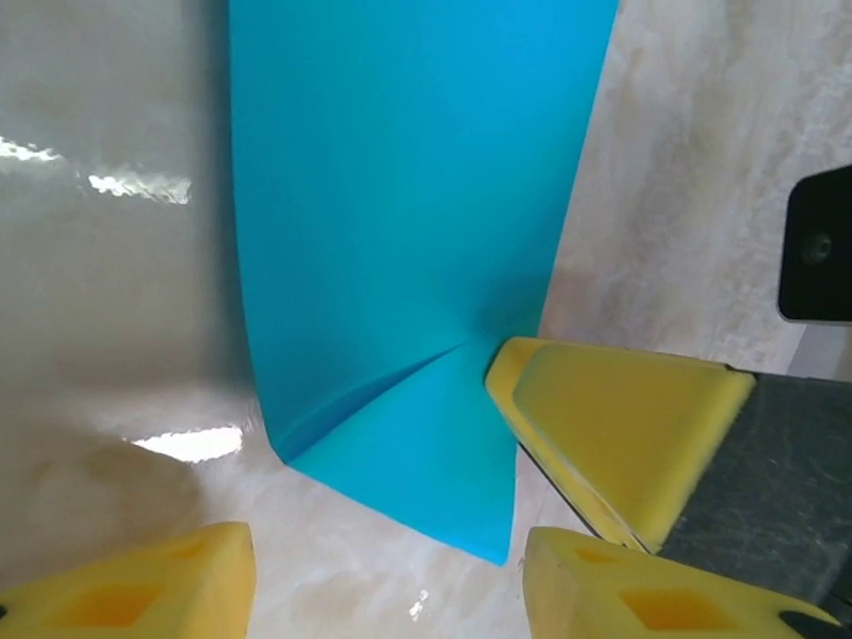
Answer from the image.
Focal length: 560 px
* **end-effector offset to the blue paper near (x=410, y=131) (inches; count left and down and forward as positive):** (-0.1, -2.5, 1.4)
